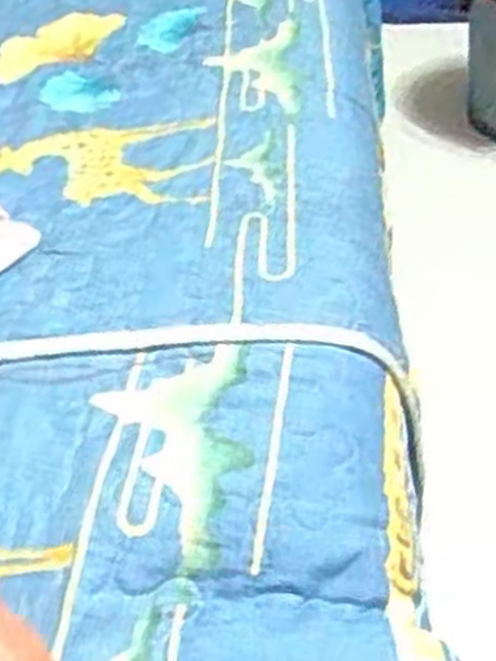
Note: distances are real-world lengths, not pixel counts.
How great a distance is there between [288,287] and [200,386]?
3.62 inches

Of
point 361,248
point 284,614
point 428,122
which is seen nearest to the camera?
point 284,614

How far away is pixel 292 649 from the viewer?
1.485 ft

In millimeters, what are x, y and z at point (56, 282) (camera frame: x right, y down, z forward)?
(-114, -29, 611)

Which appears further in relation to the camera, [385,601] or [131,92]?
[131,92]

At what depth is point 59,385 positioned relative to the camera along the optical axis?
0.549 m

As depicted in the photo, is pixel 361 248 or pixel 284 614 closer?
pixel 284 614

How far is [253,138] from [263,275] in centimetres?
15.5

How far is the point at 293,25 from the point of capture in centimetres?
84.9

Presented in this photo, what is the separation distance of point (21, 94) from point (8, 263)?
0.218 meters

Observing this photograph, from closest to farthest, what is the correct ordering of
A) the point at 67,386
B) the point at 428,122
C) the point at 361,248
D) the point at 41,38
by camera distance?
the point at 67,386 < the point at 361,248 < the point at 41,38 < the point at 428,122

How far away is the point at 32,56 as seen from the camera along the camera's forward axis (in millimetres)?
835

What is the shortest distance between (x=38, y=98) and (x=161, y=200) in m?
0.182

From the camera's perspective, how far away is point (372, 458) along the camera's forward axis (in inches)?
20.90

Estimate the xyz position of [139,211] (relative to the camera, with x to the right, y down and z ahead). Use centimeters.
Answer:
(-7.1, -7.8, 66.3)

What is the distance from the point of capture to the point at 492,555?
53.48 inches

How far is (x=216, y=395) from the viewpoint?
1.767 ft

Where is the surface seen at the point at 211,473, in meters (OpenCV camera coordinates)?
(-0.018, 0.068, 0.498)

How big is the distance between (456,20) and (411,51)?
93mm

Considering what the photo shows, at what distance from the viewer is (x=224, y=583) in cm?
47.4

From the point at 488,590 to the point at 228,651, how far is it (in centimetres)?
97.8

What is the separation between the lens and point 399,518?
0.522 m

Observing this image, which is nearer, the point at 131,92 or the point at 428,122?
the point at 131,92
